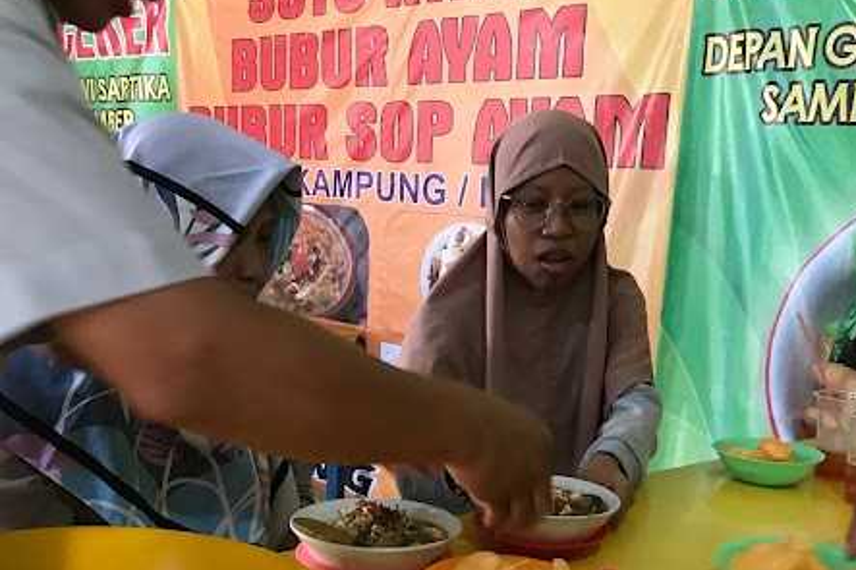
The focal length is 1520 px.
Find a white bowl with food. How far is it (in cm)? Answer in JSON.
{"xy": [375, 536], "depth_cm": 125.0}
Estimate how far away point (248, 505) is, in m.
1.541
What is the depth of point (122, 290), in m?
0.784
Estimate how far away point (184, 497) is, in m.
1.471
